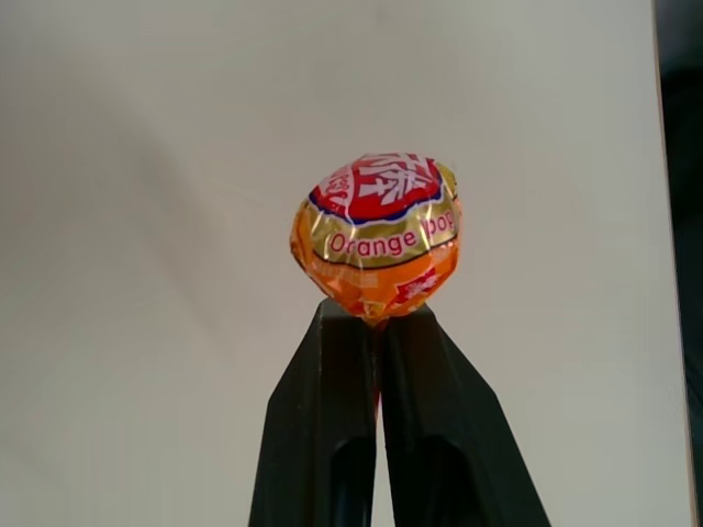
(1) From the camera, how far is the surface at [383, 166]?
Solution: 7.7 centimeters
(2) Checking: how far is the surface at [430, 282] from my camera right now?
Solution: 7.3 centimeters
(3) Distance of the surface at [397, 269] relative to the surface at [416, 227]?
Solution: 0.8 centimeters
(4) Give an estimate of the distance between the surface at [327, 184] and the surface at [366, 343].
Solution: 2.9 centimeters
